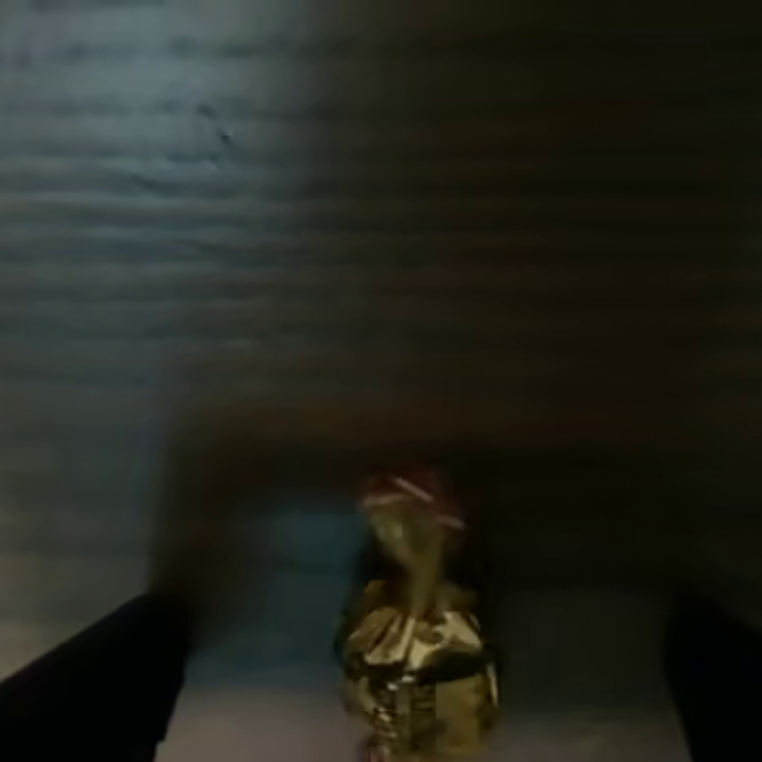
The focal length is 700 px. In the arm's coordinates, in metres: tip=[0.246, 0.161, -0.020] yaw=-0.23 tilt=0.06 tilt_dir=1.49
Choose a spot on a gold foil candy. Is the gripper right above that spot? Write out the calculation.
Gold foil candy: pixel (420, 636)
Spot straight below the gripper: (434, 600)
Offset right in the image ≈ -0.002 m
Offset up in the image ≈ 0.009 m, ignoring height (the point only appears below the landing spot because of the viewpoint)
Image right, in the arm's axes = (cos(yaw), sin(yaw)) = (cos(-0.23), sin(-0.23)) = (0.974, -0.228)
Image up, in the arm's axes = (-sin(yaw), cos(yaw)) = (0.228, 0.974)
Move = offset right · image right + offset up · image up = -0.002 · (0.974, -0.228) + 0.009 · (0.228, 0.974) = (0.000, 0.009) m
Goal = tip + move = (0.246, 0.161) + (0.000, 0.009) = (0.246, 0.170) m
Distance to move = √(0.000² + 0.009²) = 0.009 m
Lined up (within 0.02 m)? 0.009 < 0.02, so yes
